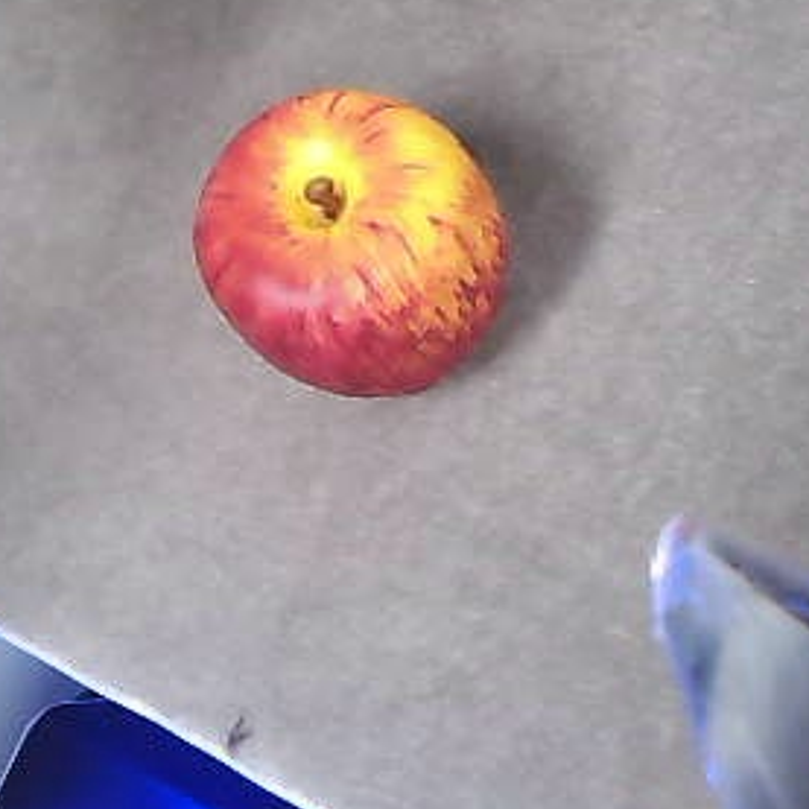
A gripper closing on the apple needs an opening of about 6.7 cm.
